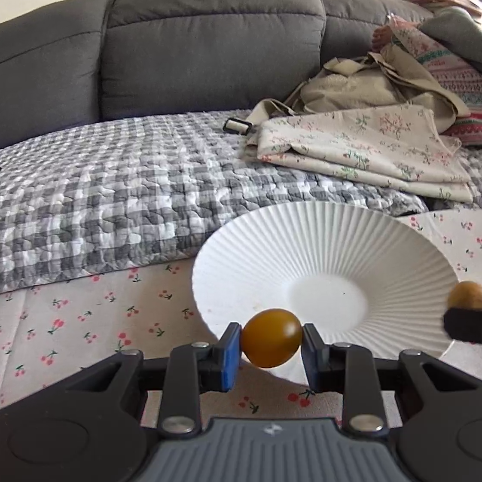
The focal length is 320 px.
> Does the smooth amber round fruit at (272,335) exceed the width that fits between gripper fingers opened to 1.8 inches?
nope
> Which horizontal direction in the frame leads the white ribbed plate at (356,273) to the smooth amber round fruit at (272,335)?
left
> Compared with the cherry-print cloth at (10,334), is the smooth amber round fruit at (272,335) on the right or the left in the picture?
right
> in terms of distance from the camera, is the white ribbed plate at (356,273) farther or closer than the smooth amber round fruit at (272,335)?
farther
